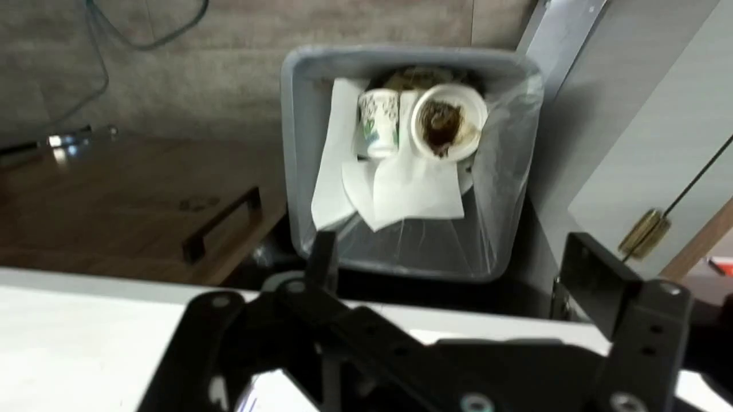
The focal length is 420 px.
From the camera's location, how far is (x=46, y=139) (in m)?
1.412

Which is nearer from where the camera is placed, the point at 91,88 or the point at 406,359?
the point at 406,359

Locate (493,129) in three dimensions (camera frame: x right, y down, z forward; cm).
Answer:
(22.6, -14.3, 76.4)

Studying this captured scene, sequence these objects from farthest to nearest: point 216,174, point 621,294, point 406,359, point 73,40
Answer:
point 73,40 → point 216,174 → point 621,294 → point 406,359

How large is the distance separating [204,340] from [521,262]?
2.438 ft

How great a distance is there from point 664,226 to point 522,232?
14.62 inches

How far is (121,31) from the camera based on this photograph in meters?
1.396

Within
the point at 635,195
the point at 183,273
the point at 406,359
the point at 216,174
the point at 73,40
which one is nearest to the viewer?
the point at 406,359

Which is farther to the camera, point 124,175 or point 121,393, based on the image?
point 124,175

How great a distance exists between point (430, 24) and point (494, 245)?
2.401 ft

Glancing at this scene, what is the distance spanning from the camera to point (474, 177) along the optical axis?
0.878 meters

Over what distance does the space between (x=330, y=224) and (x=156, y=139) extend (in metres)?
0.928

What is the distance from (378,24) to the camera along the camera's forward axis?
1217mm

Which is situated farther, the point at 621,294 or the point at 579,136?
the point at 579,136

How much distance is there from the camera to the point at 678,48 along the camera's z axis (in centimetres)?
54.9

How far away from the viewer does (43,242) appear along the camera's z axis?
0.749m

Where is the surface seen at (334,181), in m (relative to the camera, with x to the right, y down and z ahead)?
(-0.074, -0.055, 0.890)

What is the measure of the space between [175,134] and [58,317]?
1122 millimetres

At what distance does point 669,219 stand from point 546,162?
0.423 meters

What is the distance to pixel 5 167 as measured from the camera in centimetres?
118.9

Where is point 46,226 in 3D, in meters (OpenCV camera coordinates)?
(-0.623, 0.036, 0.811)

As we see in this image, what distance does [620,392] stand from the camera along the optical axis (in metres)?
0.072

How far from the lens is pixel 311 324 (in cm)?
9.9
